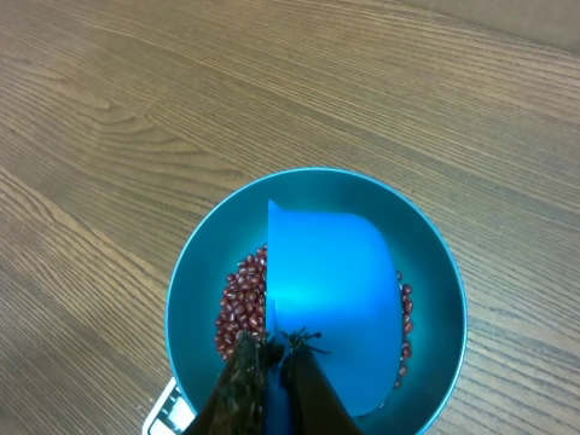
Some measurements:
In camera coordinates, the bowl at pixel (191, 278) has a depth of 24.9 centimeters.
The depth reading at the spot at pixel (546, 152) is 33.5 centimeters.
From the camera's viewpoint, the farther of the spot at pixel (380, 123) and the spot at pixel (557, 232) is the spot at pixel (380, 123).
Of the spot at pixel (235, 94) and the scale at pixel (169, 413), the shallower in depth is the scale at pixel (169, 413).
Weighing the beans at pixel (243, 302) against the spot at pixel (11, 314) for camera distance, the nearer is the beans at pixel (243, 302).
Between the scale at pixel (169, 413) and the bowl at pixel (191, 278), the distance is 11.7 centimeters.
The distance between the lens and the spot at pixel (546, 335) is 28.4 centimeters.
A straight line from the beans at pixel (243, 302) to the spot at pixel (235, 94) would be 23.5 centimeters long.
